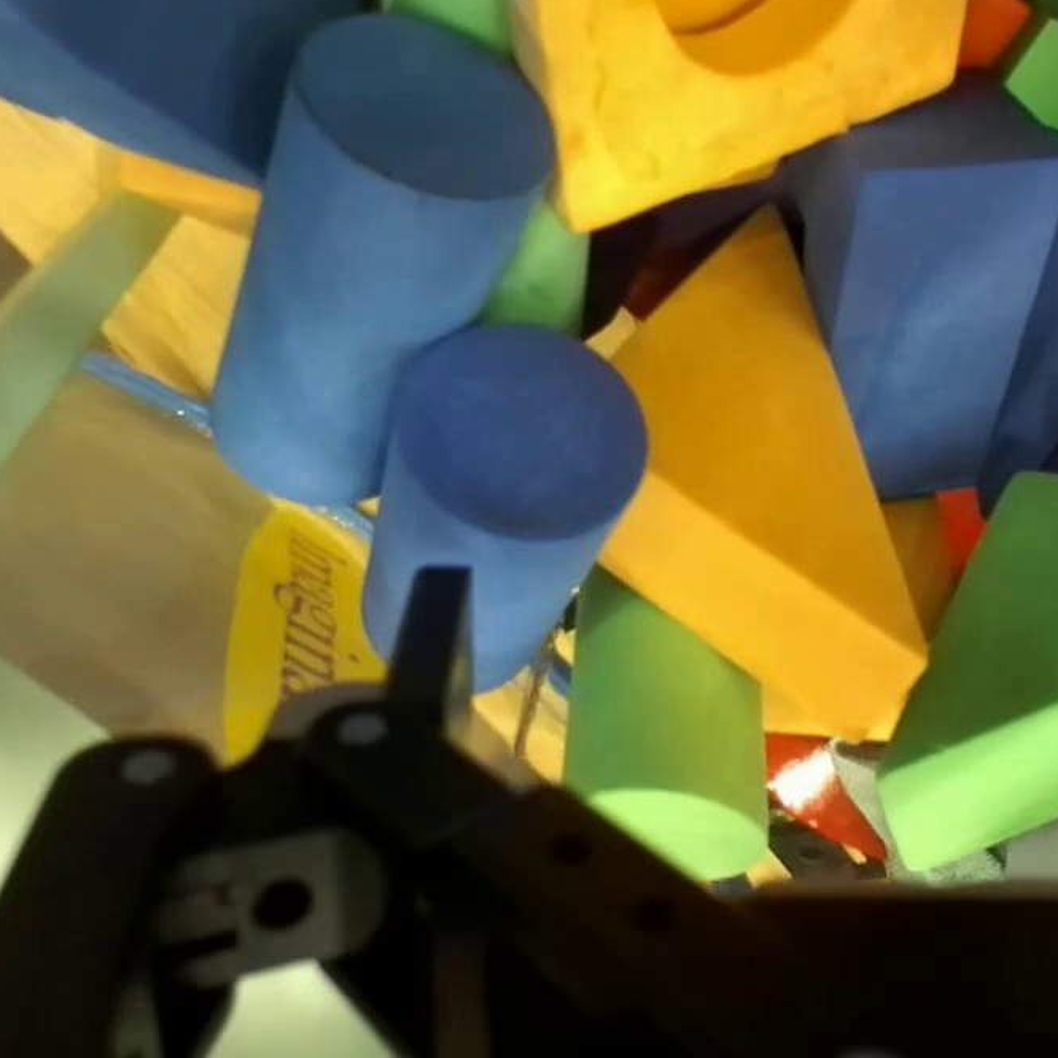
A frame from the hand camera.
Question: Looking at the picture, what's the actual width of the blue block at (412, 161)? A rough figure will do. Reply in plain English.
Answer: The blue block at (412, 161): about 4 cm.

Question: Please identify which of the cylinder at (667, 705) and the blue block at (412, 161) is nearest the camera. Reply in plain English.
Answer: Looks like the blue block.

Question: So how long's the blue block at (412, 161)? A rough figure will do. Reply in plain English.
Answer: Approximately 8 cm.

